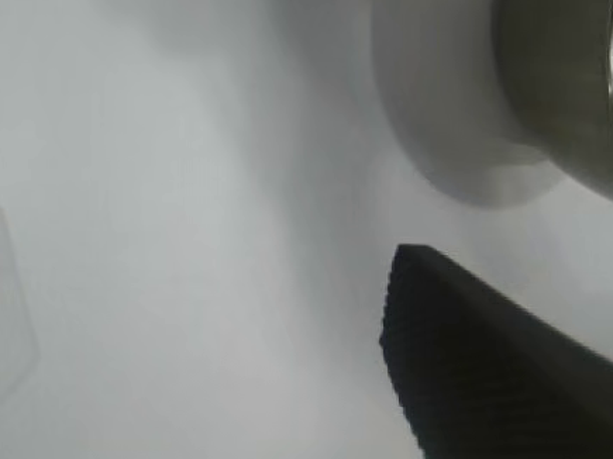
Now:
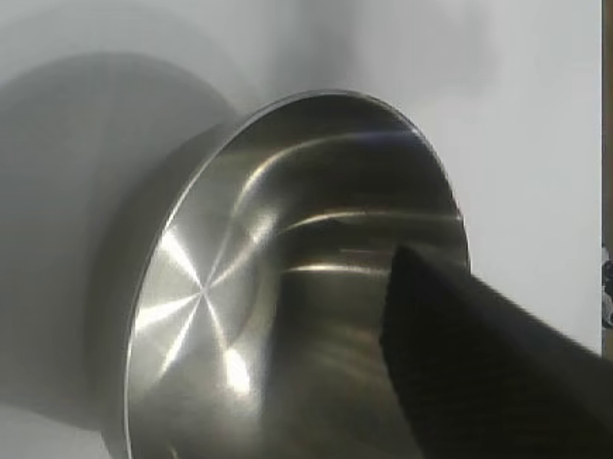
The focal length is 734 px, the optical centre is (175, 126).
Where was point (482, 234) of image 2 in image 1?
out of view
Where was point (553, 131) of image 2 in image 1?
out of view
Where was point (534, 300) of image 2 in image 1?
out of view
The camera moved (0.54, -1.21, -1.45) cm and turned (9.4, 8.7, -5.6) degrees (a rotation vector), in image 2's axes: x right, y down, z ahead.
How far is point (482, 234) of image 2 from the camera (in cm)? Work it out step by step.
In image 1: out of view, so can't triangulate
Depth by eye ≈ 53.0 cm
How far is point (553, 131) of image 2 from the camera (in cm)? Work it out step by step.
In image 1: out of view, so can't triangulate
Depth by eye ≈ 57.7 cm
